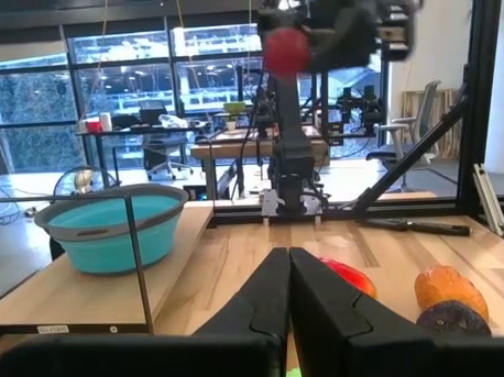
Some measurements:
(1) From the camera's view, does the blue bowl @ (99, 254) sit left or right of the gripper?
Solution: Left.
(2) Should the robot shift its gripper right or left to close the space between the gripper and the fruit @ (441, 285)?
Solution: Right.
